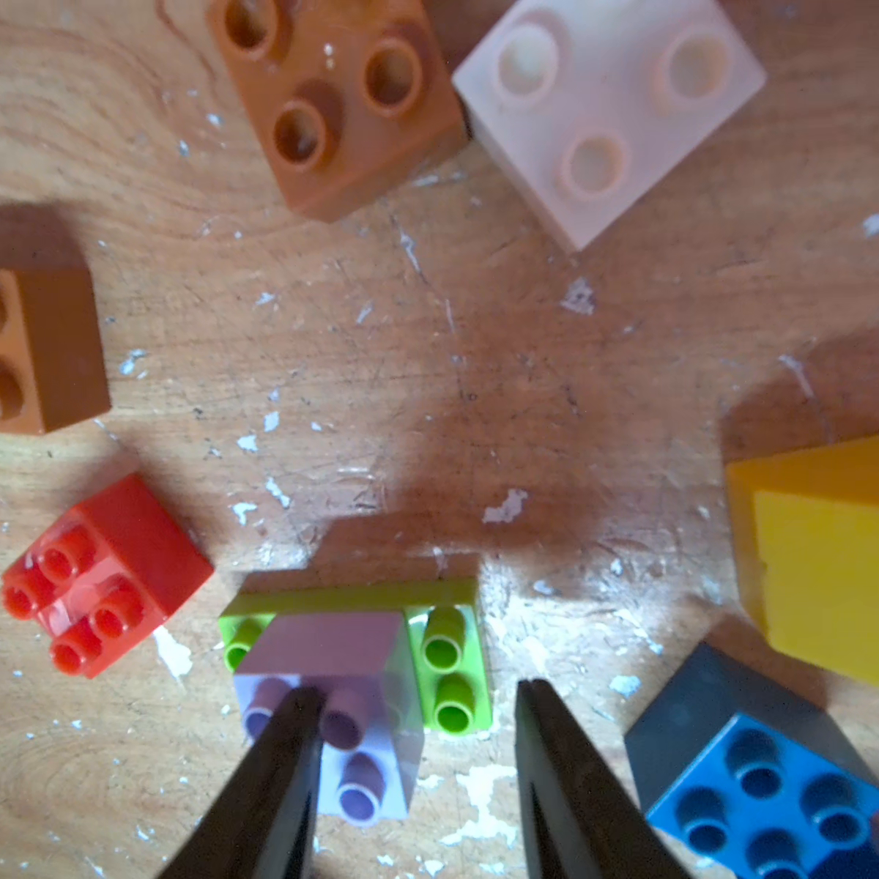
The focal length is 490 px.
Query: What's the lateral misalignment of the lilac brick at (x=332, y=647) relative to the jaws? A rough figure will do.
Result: left 2 centimetres
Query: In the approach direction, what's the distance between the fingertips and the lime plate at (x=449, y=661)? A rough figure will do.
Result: about 1 centimetre
